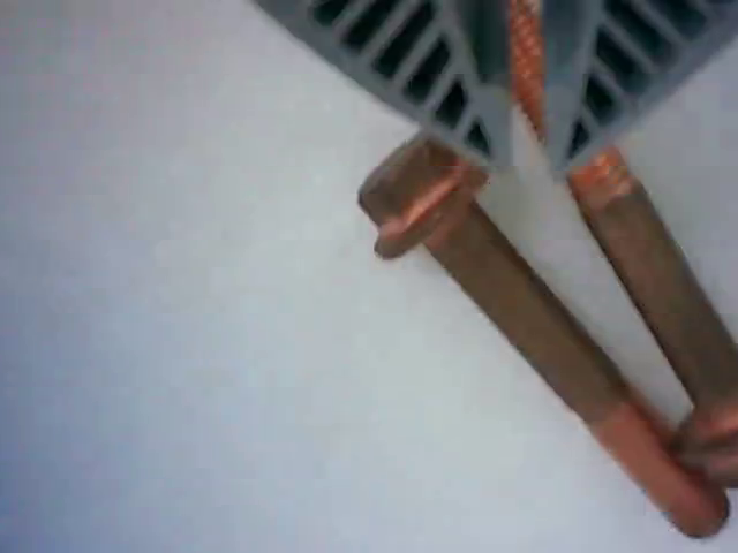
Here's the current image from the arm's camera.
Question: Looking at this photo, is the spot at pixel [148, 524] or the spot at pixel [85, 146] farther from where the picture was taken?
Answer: The spot at pixel [85, 146].

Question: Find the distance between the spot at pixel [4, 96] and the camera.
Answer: Approximately 19.4 centimeters.

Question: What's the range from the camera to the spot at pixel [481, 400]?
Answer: Approximately 16.9 centimeters.

